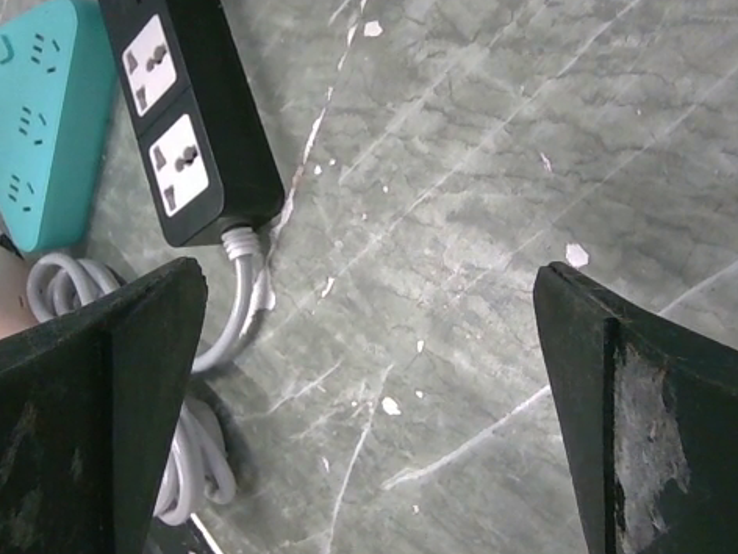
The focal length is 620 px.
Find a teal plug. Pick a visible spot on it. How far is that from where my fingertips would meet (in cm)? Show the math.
Where the fingertips would meet: pixel (380, 267), depth ≈ 14.9 cm
Teal plug: pixel (28, 88), depth ≈ 33.6 cm
Ahead = object depth − fingertip depth = 33.6 − 14.9 = 18.7 cm
Right of the fingertips ≈ -19.8 cm
Down from the fingertips ≈ -7.7 cm
Straight-line distance = √(ahead² + right² + down²) = √(18.7² + (-19.8)² + (-7.7)²) = 28.3 cm
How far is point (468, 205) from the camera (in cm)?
20.8
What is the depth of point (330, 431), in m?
0.25
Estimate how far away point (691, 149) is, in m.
0.17
